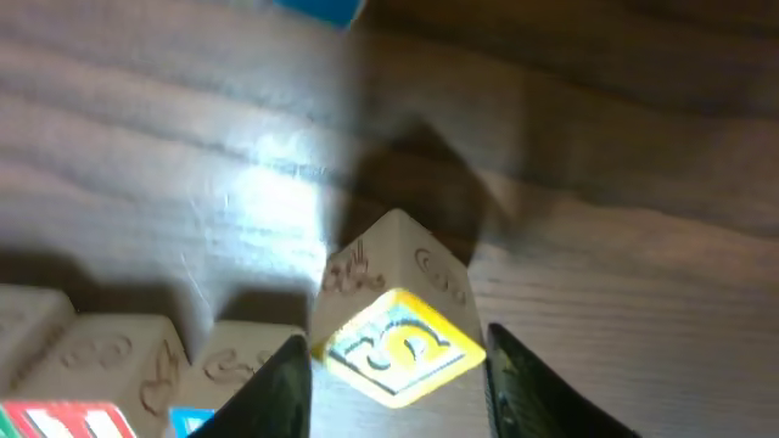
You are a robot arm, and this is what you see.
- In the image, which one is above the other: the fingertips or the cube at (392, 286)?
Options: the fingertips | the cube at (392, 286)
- the cube at (392, 286)
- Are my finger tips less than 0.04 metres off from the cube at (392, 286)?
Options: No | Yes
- Yes
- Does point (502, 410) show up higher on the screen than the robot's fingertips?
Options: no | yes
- no
